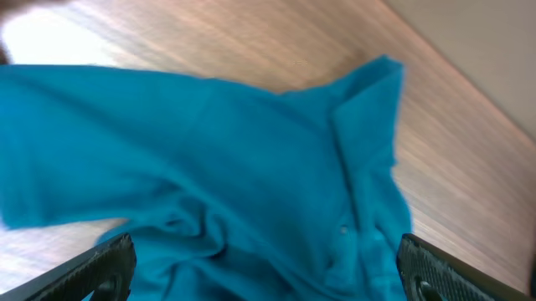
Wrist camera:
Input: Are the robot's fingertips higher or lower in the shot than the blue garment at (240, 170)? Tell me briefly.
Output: The robot's fingertips are lower in the shot.
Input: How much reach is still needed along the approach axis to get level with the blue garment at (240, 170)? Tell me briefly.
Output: 166 millimetres or so.
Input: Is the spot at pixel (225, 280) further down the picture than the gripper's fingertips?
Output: Yes.
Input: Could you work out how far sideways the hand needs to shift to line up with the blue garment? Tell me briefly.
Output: Maybe 27 millimetres left.
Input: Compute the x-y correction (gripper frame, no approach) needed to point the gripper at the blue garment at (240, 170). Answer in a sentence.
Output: The gripper should go 27 millimetres left and 65 millimetres down.
